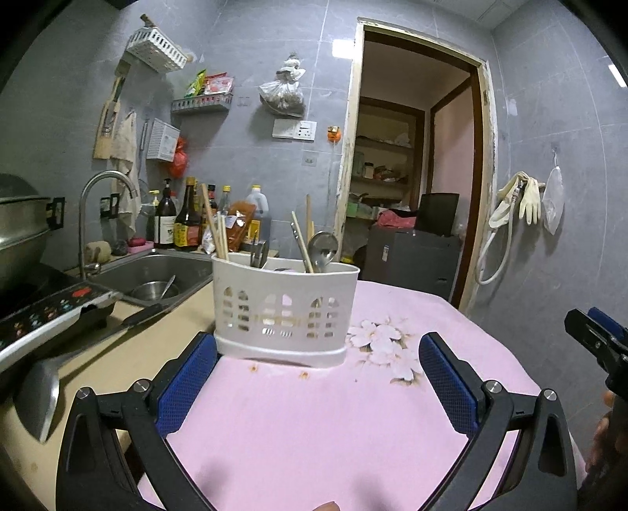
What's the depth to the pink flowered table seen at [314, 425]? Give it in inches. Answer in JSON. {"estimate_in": 7.8}
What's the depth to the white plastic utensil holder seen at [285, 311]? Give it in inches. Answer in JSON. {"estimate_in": 10.9}
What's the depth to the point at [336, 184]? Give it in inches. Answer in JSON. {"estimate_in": 36.6}
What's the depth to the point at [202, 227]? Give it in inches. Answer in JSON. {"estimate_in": 32.4}
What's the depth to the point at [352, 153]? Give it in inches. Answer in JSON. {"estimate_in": 36.6}
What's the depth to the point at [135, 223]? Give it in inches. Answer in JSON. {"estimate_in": 27.5}
